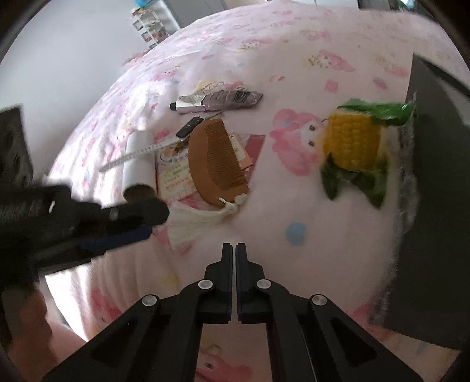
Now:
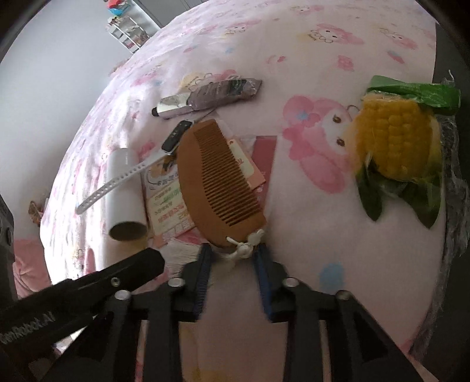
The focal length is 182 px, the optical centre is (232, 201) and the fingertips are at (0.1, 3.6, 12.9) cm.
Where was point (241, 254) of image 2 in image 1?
[228, 210]
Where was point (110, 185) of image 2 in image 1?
[128, 157]
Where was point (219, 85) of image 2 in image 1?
[229, 94]
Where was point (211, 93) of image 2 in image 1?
[221, 99]
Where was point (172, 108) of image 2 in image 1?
[188, 106]
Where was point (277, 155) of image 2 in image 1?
[263, 148]
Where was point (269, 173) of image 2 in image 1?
[256, 159]
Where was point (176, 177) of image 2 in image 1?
[185, 157]
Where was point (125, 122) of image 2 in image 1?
[144, 111]
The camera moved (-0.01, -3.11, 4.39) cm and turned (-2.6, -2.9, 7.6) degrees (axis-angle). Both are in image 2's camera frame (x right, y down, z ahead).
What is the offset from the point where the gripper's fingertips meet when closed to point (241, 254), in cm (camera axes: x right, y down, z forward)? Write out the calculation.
In image 1: (228, 210)
Lens distortion: small
With the camera's turn undone = (228, 210) rotated by (2.6, 2.9, -7.6) degrees = (238, 202)
Parallax in y = 202 − 254 = -52 px
Pixels from centre = 202 − 201 = 1 px
Depth = (focal length × move down − pixels from centre × move ahead) / parallax = (182 × (-3.11) − 1 × 4.39) / (-52) = (-566.02 − 4.39) / (-52) = -570.41 / (-52) = 11.0 cm
Right of the camera = (x − centre x) × depth / focal length = (241 − 232) × 11.0 / 182 = 0.5 cm
Down from the camera = (y − centre y) × depth / focal length = (254 − 201) × 11.0 / 182 = 3.2 cm
From the fingertips = (right, down, depth) − fingertips = (0.5, 3.2, 11.0) − (0.1, 3.6, 12.9) = (0.4, -0.4, -1.9) cm
Between the fingers? yes
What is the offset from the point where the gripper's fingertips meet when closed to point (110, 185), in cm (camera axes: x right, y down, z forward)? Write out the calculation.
In image 1: (128, 157)
Lens distortion: too large to triangulate
Depth ≈ 14.2 cm
Right of the camera ≈ -11.4 cm
Down from the camera ≈ -1.5 cm
From the fingertips = (right, down, depth) − fingertips = (-11.4, -1.5, 14.2) − (0.1, 3.6, 12.9) = (-11.5, -5.1, 1.3) cm
Between the fingers? no
